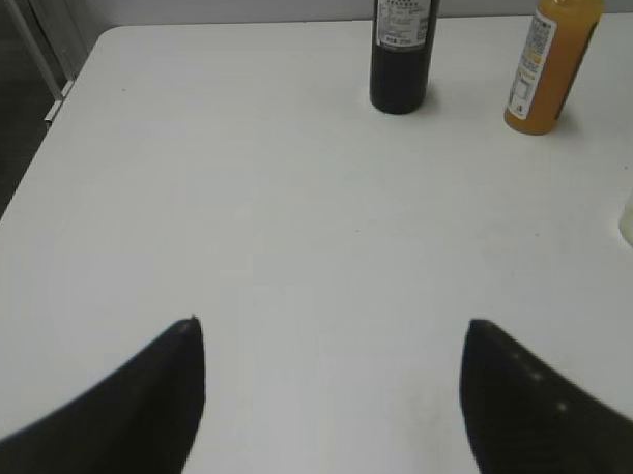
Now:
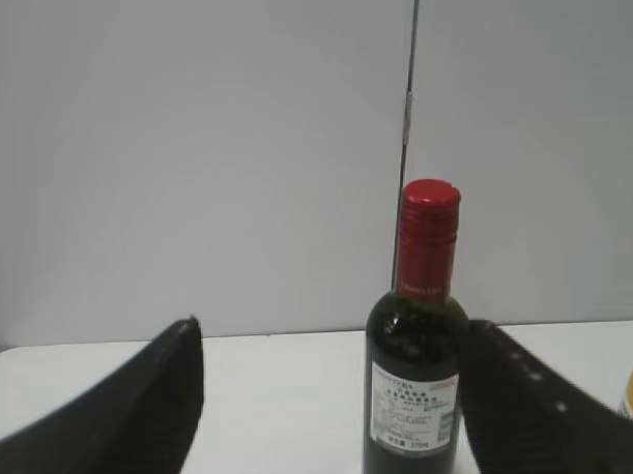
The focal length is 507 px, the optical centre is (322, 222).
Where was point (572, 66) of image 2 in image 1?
out of view
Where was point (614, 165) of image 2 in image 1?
out of view
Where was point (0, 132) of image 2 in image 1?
out of view
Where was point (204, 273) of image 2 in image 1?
out of view
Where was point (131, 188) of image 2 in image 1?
out of view
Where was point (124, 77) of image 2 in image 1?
out of view
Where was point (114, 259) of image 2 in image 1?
out of view
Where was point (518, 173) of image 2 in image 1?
out of view
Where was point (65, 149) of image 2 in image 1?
out of view
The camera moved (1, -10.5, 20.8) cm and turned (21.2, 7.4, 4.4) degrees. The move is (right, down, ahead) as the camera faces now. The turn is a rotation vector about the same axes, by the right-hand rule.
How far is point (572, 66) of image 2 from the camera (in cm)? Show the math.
Match in image 1: out of view, so can't triangulate
Depth ≈ 38.6 cm
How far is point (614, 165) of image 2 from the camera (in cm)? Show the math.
Match in image 1: out of view, so can't triangulate
Depth ≈ 43.0 cm
